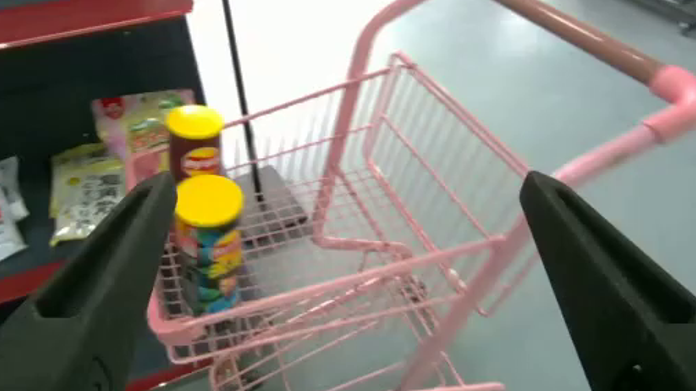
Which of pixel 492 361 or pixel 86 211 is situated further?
pixel 492 361

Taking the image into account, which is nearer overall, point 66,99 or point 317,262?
point 66,99

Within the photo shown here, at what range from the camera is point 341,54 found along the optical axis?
238.0cm

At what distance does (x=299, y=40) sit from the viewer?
245.6cm

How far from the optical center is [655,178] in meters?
1.763

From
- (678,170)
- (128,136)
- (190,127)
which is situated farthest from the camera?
(678,170)

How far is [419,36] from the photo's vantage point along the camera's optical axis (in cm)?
250.5

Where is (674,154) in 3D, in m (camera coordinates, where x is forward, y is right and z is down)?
(1.855, 1.247, -0.155)

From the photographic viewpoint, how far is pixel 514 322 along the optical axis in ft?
4.220

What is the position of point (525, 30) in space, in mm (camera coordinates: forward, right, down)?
(2557, 951, -891)

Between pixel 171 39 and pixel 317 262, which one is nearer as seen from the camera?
pixel 171 39

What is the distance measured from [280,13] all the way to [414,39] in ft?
2.611

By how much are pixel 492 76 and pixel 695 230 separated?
102.5 cm

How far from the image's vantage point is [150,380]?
99.2 cm

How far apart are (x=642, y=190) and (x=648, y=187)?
1.03 inches

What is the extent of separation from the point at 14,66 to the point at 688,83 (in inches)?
39.31

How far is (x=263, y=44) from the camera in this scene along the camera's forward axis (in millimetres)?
2401

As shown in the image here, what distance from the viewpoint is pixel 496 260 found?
1.643 feet

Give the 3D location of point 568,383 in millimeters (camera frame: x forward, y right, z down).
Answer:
(1187, 553, 479)

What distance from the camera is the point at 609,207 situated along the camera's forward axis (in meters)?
1.646

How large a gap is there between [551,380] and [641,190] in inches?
35.29

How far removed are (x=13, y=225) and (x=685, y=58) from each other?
2914 millimetres

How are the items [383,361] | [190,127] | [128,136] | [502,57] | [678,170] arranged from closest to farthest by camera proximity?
[190,127] → [128,136] → [383,361] → [678,170] → [502,57]
